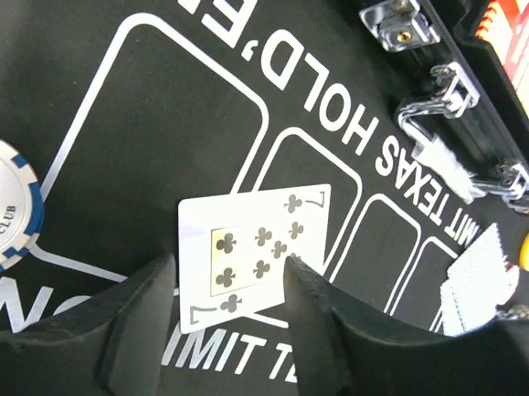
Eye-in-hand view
end effector tip to the card at <239, 237> distance: 2.1 cm
